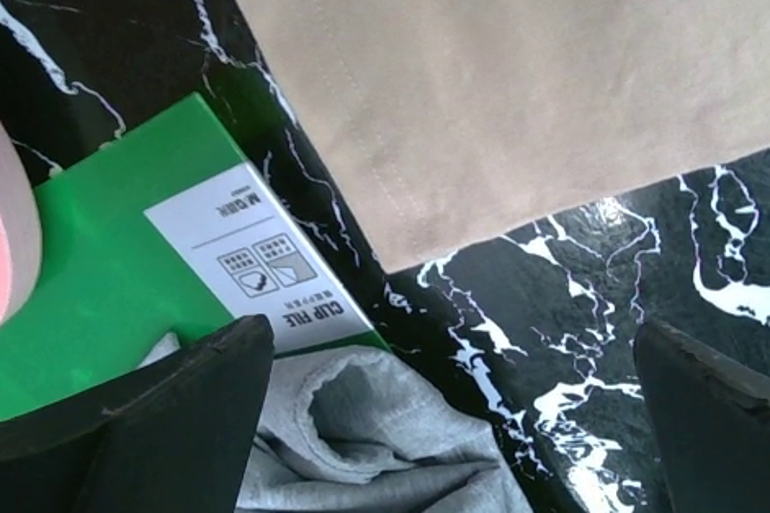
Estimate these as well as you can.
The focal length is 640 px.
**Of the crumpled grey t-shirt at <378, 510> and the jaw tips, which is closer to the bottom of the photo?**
The crumpled grey t-shirt at <378, 510> is nearer the bottom of the photo than the jaw tips.

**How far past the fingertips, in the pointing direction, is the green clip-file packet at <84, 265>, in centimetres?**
Looks like 7.1 centimetres.

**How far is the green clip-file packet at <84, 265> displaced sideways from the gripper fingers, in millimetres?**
From here, 143 millimetres to the left.

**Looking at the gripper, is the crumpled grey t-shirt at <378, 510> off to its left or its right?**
Confirmed: left.

